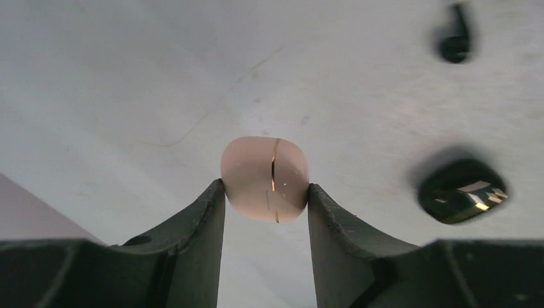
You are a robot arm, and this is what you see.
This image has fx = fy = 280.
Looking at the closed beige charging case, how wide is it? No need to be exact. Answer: Approx. 4 centimeters
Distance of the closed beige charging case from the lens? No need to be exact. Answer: Approx. 13 centimeters
